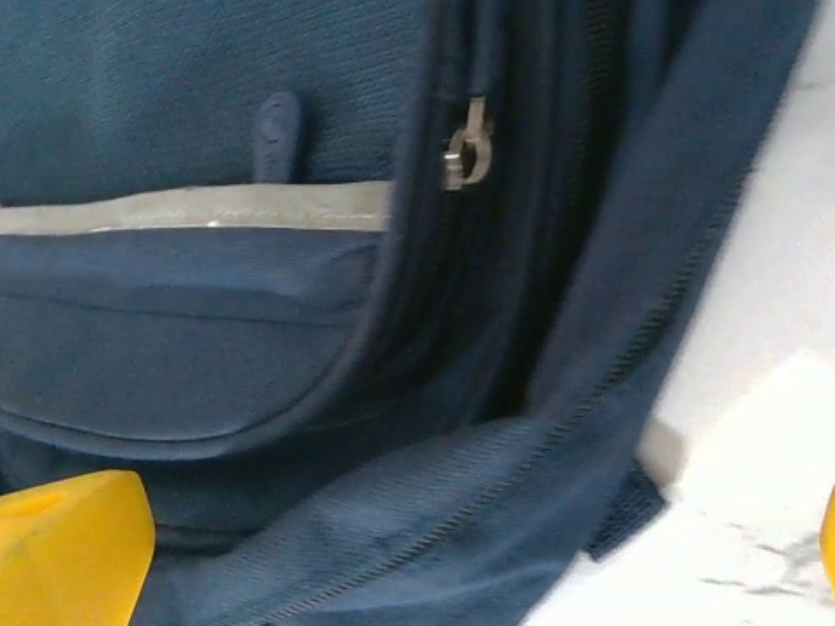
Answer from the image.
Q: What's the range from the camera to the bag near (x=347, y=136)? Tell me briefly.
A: 5.2 inches.
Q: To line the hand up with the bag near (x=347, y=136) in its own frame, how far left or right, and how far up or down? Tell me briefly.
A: Shift 1.1 inches left and 1.4 inches up.
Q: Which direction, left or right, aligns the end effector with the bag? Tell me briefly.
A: Left for the bag.
